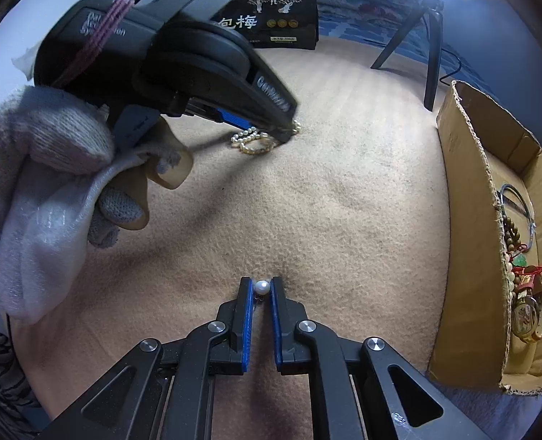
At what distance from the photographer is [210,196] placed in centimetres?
15.3

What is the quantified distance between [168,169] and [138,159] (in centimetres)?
1.7

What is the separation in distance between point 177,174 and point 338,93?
0.21 metres

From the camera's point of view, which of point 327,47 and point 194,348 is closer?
point 194,348

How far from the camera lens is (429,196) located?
139 mm

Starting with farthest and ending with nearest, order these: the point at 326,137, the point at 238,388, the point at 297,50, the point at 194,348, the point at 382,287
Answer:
the point at 297,50 > the point at 326,137 > the point at 382,287 > the point at 238,388 > the point at 194,348

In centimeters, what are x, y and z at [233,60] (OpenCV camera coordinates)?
(-1.2, -5.4, 6.0)

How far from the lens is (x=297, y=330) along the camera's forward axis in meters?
0.07

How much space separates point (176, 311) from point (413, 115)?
0.29 metres

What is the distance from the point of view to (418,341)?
0.09m

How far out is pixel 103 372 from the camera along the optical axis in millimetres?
92

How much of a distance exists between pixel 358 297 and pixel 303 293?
3.1 centimetres

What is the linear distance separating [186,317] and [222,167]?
11.1cm

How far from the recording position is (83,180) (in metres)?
0.06

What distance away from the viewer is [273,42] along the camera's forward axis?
31.0cm

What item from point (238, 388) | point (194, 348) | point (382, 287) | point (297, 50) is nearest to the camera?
point (194, 348)

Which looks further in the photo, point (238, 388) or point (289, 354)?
point (238, 388)

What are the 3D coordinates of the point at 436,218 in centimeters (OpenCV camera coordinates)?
(12.2, -0.2, 13.0)

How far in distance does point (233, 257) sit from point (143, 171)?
7.1 centimetres

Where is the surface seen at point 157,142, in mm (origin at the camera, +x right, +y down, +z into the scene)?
(-50, -35, 85)

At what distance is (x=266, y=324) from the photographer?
0.11 m

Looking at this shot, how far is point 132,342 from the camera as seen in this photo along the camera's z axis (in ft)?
0.34
